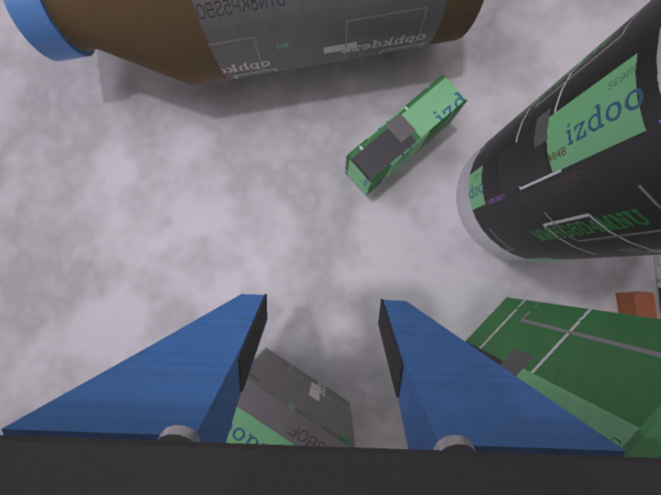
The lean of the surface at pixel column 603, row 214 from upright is 0°.
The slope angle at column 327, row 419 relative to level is 90°.
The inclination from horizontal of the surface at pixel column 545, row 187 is 90°.
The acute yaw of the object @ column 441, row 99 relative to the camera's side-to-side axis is 41°.
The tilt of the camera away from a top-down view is 5°.
